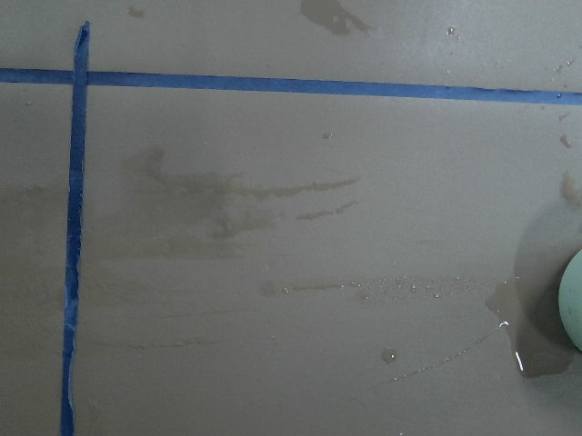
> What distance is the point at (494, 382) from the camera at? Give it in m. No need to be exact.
about 0.32m
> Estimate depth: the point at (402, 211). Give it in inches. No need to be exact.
about 12in
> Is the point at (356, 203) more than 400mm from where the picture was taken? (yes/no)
no
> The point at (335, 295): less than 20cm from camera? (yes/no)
no
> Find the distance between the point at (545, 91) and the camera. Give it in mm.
about 324mm
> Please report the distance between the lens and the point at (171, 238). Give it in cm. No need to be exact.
about 30cm
